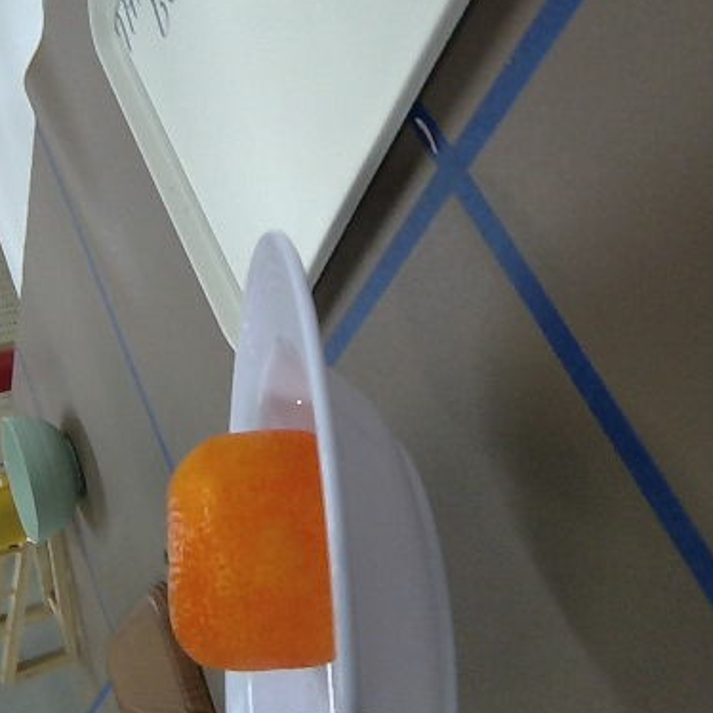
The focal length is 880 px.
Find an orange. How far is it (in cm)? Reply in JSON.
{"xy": [246, 517], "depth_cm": 21.8}
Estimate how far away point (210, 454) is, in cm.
23.4
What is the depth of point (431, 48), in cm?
26.5
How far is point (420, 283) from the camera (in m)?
0.315
